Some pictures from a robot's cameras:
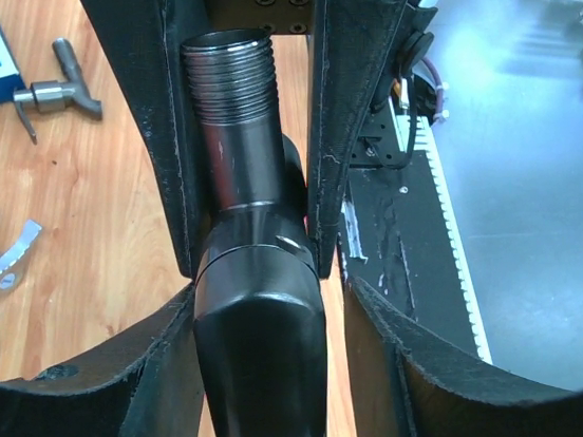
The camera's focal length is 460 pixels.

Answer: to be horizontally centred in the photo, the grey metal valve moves right.
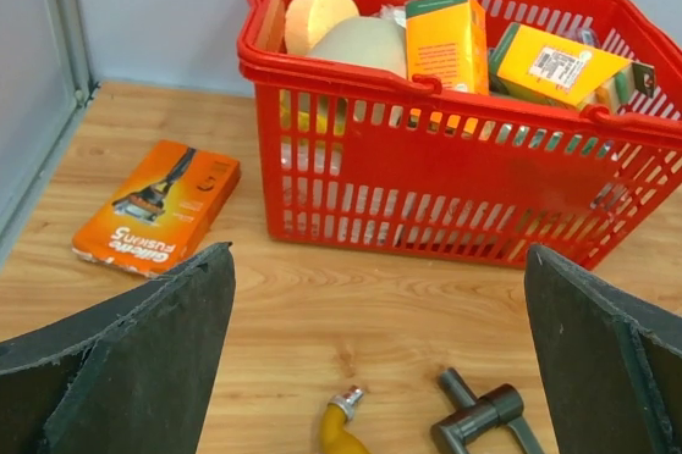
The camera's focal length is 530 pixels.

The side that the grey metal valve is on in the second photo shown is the right.
